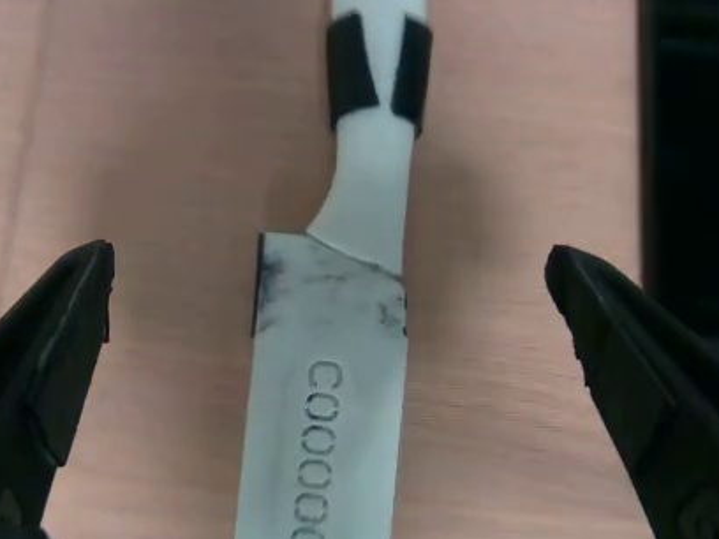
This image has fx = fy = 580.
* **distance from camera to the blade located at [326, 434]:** 15.0 centimetres
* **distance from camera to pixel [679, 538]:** 8.8 centimetres
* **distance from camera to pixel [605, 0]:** 21.6 centimetres
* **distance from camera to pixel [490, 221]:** 19.1 centimetres
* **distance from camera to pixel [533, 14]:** 21.1 centimetres
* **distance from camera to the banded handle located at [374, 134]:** 17.0 centimetres
